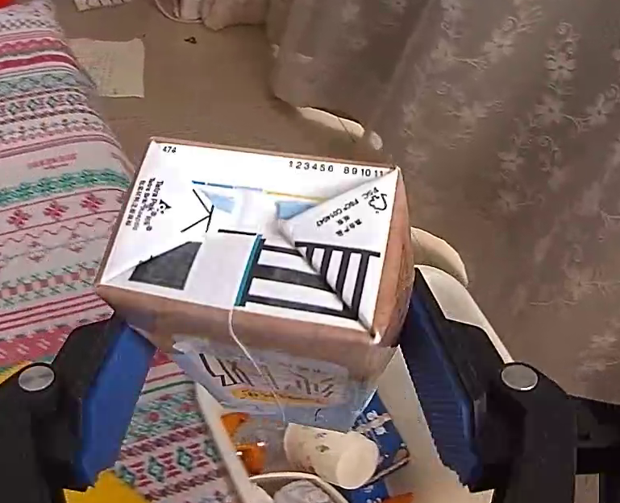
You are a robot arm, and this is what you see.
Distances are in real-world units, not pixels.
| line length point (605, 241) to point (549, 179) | 0.153 m |
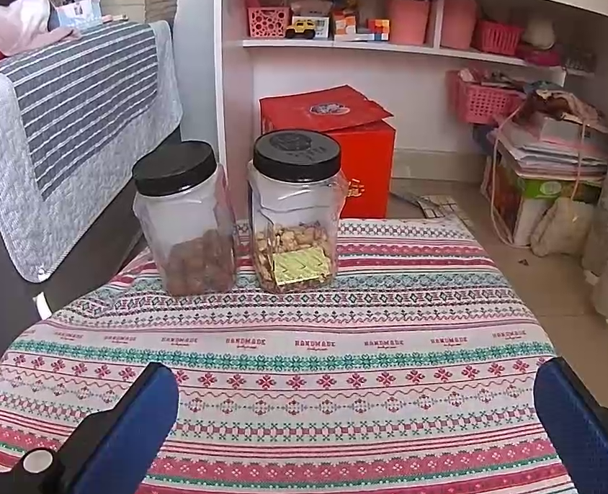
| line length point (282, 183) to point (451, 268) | 0.254 m |
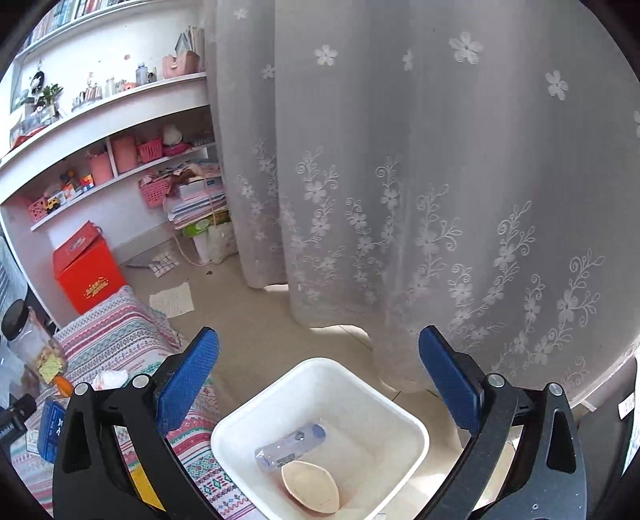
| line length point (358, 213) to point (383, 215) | 0.049 m |
